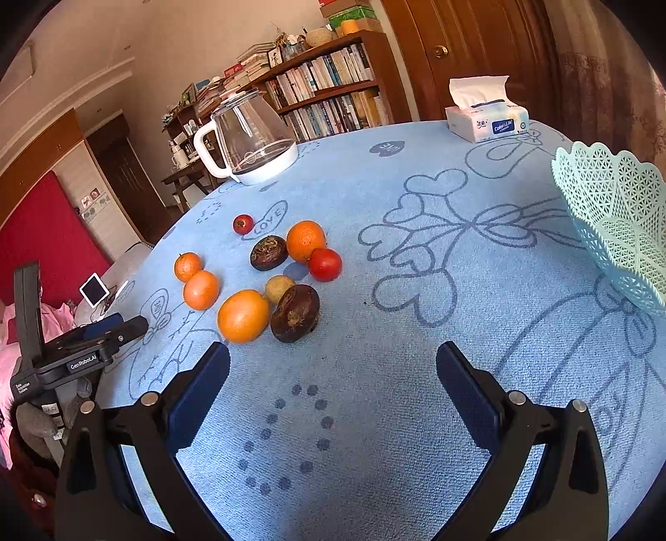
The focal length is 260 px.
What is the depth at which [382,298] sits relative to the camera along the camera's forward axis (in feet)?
0.599

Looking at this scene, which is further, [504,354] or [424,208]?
[424,208]

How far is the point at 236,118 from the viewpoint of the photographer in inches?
16.61

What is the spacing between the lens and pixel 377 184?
0.306m

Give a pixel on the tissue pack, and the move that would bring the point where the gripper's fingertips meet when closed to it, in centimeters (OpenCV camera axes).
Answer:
(487, 122), offset (24.1, -26.8, 16.0)

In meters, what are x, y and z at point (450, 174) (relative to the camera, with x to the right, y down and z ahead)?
(0.144, -0.117, 0.267)

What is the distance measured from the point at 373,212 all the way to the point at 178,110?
9.405 feet

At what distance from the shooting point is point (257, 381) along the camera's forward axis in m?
0.164

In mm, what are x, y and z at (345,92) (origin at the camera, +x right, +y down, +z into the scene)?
(77, -906, 1056)

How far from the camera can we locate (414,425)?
11.2 cm

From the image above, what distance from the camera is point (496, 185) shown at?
22.6cm

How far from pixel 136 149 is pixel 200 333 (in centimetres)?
562.3

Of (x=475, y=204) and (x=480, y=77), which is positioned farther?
(x=480, y=77)

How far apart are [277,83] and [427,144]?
1.353 metres

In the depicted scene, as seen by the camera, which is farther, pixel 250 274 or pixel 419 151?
pixel 419 151

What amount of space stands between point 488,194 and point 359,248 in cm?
14.9

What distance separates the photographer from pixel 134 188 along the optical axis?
3.744 meters

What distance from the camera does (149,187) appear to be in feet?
13.086
